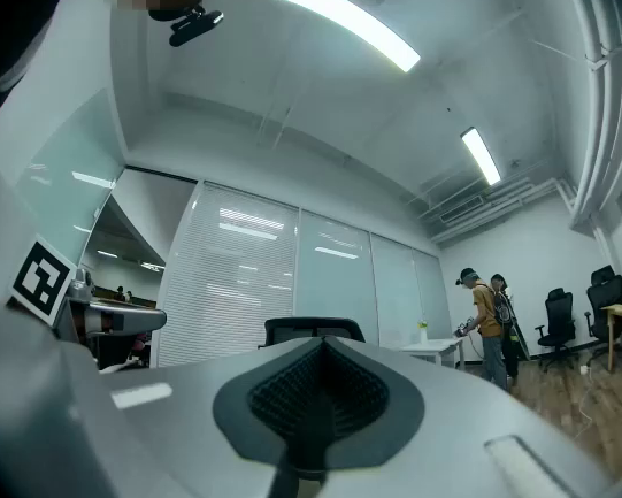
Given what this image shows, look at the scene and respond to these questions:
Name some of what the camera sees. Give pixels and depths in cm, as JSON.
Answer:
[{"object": "headrest", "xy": [313, 328], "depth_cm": 44.0}]

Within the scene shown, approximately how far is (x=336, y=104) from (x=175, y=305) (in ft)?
8.303

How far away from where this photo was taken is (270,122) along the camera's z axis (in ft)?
6.429

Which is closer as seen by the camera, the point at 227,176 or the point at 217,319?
the point at 217,319

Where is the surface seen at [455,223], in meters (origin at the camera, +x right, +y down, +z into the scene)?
(2.692, -0.504, 2.614)

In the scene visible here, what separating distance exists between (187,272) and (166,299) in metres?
0.276

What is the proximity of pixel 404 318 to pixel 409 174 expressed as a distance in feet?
7.307

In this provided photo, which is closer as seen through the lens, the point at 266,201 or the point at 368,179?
the point at 266,201

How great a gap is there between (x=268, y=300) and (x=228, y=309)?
34.3 centimetres

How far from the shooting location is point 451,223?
2.644 metres

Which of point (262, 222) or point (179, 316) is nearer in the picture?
point (179, 316)

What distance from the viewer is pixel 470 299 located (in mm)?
2299

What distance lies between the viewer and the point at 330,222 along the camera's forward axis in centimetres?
208.3

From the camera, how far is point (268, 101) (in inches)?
64.47

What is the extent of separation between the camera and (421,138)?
1.875 metres

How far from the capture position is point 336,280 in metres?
1.827

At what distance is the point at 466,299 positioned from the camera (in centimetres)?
237.7

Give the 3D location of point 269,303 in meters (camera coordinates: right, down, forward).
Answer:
(-0.365, 0.467, 1.460)
